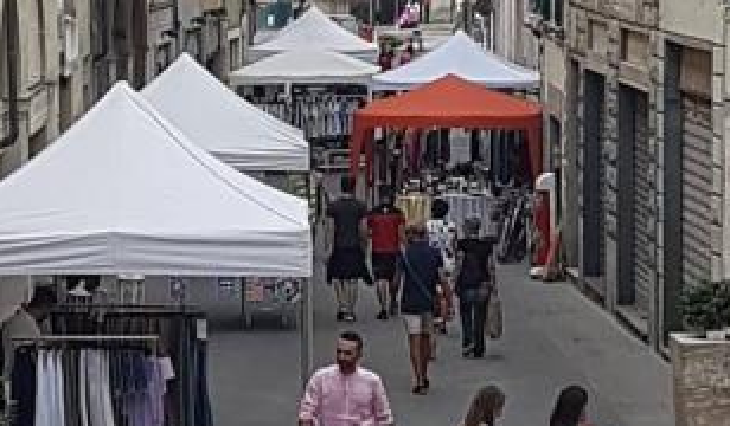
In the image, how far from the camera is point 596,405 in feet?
74.6

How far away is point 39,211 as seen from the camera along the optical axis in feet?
55.2

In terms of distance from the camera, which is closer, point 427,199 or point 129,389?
point 129,389

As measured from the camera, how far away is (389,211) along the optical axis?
28.9 metres

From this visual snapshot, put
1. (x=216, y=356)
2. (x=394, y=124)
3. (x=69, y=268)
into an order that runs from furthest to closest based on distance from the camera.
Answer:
(x=394, y=124), (x=216, y=356), (x=69, y=268)

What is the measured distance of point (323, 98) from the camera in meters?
47.8

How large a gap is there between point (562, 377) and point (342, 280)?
4361mm

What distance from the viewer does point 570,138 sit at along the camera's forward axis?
108 feet

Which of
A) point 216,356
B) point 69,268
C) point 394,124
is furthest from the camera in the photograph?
point 394,124

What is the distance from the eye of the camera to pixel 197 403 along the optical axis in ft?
57.4

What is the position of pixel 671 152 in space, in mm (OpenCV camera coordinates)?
(2952, -582, 25449)

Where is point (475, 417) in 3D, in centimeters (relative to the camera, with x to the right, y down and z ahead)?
(58, 108, 1394)

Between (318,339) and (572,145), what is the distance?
21.3ft

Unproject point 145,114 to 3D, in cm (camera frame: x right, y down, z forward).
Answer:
(-149, -67, 1797)

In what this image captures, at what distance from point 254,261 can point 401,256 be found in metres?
9.75

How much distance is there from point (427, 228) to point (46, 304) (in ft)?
30.8

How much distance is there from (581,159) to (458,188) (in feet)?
11.4

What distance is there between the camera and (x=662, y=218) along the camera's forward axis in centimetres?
2572

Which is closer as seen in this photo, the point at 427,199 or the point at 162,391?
the point at 162,391

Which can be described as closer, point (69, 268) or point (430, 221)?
point (69, 268)

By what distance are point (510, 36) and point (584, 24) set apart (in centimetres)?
1939

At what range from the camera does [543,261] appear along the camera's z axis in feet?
111

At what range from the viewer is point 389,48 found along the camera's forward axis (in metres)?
57.9
